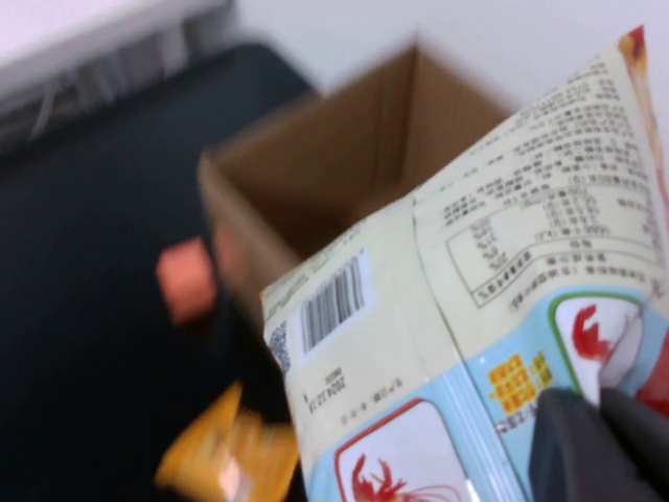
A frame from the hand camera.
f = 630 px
Operator: What's the range from the camera to the surface at (x=360, y=214)? Answer in cm.
Robot: 62.9
Operator: What distance is the surface at (x=578, y=431) from the camera at? Answer in cm.
Robot: 9.8
Operator: Looking at this photo, what's the depth of the surface at (x=146, y=278)? Answer in cm.
Robot: 56.6
Operator: how far away is the surface at (x=68, y=120) from the camera in this shot
Answer in cm.
Robot: 67.4
